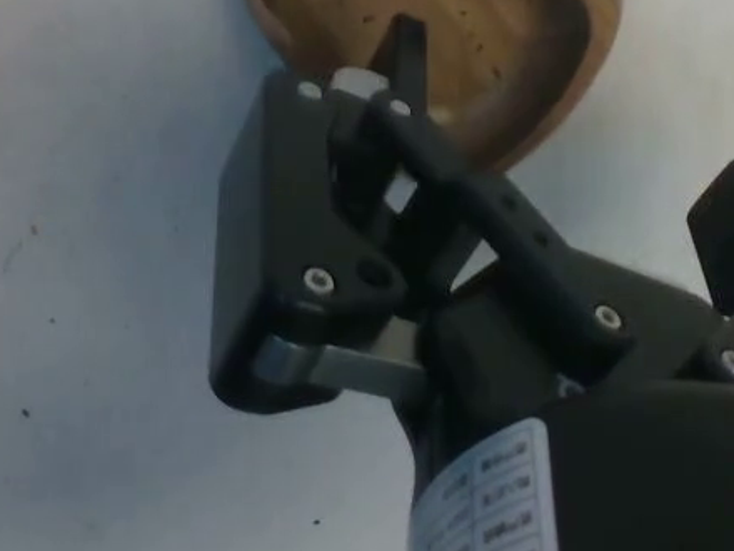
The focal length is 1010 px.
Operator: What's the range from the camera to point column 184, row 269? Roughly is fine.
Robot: 324 mm
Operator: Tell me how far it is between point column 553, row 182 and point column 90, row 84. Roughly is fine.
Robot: 137 mm
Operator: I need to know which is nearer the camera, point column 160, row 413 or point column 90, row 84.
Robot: point column 90, row 84
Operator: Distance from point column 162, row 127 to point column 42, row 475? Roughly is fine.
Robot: 159 mm
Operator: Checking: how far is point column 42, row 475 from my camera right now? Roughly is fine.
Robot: 382 mm
